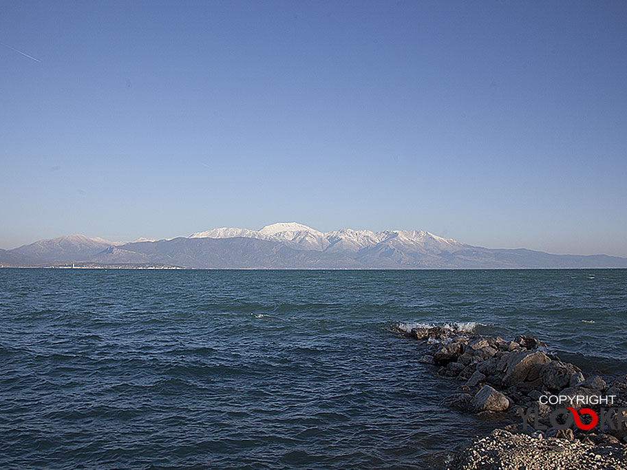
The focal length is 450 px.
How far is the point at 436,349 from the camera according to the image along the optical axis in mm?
23102

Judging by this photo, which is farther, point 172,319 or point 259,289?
point 259,289

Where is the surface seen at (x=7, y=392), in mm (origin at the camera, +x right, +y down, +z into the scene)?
(-10626, 5498, 15604)

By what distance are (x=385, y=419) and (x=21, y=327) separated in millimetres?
25594

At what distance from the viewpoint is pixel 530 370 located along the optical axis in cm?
1699

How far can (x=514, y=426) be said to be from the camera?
39.1ft

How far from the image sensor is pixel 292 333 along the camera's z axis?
2817cm

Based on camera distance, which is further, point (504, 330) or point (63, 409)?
point (504, 330)

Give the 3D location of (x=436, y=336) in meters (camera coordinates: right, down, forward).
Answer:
(7.42, 6.19, 26.87)

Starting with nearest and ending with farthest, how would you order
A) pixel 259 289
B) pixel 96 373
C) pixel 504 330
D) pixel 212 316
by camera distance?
pixel 96 373 → pixel 504 330 → pixel 212 316 → pixel 259 289

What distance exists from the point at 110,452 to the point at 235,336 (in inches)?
621

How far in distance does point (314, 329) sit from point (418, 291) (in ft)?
131

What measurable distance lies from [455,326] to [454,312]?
9847mm

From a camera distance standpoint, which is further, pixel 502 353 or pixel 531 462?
pixel 502 353

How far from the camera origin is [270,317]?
35.2 meters

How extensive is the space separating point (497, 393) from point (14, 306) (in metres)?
43.3

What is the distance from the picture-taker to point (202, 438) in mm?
11995

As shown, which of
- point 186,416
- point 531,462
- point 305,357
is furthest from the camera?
point 305,357

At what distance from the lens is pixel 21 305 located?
4294 cm

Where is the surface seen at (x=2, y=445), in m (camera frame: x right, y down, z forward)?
(-7.94, 5.39, 11.45)

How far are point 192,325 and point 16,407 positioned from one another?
1673cm

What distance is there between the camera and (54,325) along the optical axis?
29781 mm

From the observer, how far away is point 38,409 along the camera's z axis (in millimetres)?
14005
